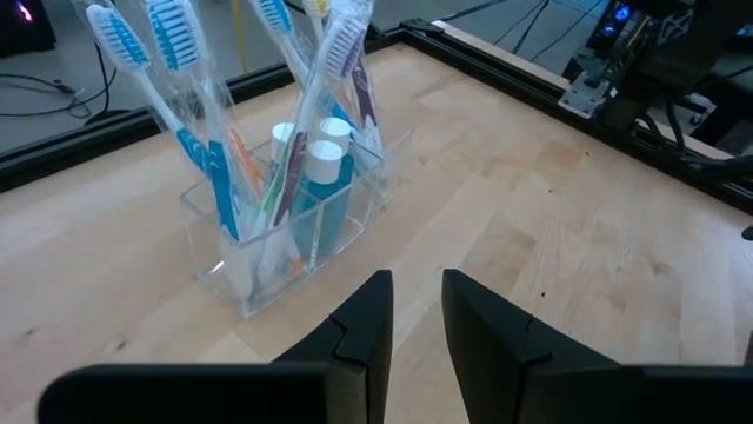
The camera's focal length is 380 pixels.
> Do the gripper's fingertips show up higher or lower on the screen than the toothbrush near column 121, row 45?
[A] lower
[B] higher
A
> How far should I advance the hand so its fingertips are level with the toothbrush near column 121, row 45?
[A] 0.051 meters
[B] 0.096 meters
B
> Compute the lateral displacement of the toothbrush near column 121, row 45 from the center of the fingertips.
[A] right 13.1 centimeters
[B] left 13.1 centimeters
B
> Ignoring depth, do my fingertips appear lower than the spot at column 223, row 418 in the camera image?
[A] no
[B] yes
A
